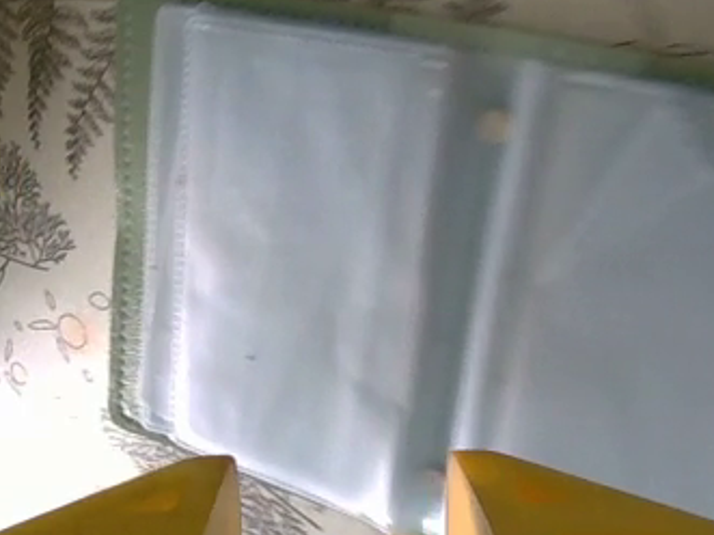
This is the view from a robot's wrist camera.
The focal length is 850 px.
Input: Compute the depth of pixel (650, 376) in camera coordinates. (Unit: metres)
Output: Looking through the camera, pixel (650, 376) is about 0.140 m away.
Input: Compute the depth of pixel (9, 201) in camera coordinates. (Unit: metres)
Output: Looking through the camera, pixel (9, 201) is about 0.204 m away.
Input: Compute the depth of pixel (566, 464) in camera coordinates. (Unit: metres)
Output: Looking through the camera, pixel (566, 464) is about 0.152 m away.
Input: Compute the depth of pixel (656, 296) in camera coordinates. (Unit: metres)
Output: Looking through the camera, pixel (656, 296) is about 0.136 m away.
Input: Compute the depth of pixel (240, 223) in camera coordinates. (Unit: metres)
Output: Looking through the camera, pixel (240, 223) is about 0.169 m away.
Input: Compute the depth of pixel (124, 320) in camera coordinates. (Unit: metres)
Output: Looking through the camera, pixel (124, 320) is about 0.199 m away.
